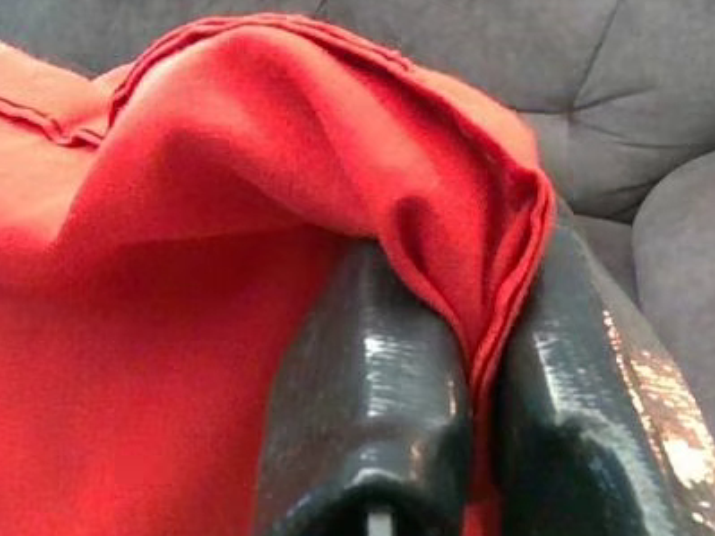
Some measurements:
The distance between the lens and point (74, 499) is 0.10m.
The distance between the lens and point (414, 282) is 0.06m.
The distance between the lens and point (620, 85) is 0.88m.
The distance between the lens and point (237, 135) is 0.07m.
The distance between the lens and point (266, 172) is 0.07m.
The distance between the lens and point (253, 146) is 0.07m.
